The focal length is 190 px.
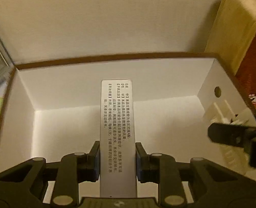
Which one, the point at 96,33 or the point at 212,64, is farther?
the point at 96,33

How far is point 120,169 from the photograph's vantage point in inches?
4.92

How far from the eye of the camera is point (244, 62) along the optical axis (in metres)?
0.251

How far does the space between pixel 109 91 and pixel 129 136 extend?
39mm

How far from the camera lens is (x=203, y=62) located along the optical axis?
0.312m

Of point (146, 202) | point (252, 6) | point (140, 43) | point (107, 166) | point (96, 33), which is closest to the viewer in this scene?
point (146, 202)

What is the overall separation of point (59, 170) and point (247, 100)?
10.80 inches

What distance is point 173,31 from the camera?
435mm

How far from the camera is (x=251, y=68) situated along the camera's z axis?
0.255 metres

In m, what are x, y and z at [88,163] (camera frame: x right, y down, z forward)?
(-0.022, 0.034, 0.103)

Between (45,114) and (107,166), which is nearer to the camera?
(107,166)

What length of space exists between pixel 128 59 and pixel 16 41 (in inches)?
11.24

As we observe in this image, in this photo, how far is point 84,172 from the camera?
0.324 feet

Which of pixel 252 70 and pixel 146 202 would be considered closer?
pixel 146 202

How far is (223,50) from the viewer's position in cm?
32.1

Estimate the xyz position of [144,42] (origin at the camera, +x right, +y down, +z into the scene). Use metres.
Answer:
(0.042, -0.150, 0.451)

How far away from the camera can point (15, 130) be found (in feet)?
0.748

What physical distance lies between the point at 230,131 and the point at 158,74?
7.57 inches

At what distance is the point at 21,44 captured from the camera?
380 mm

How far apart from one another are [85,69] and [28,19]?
0.207 metres

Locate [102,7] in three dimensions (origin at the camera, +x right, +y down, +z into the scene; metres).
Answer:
(-0.052, -0.203, 0.359)

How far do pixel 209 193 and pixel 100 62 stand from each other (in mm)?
242

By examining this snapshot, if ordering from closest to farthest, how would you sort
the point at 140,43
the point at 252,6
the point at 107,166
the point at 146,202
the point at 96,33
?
the point at 146,202
the point at 107,166
the point at 252,6
the point at 96,33
the point at 140,43
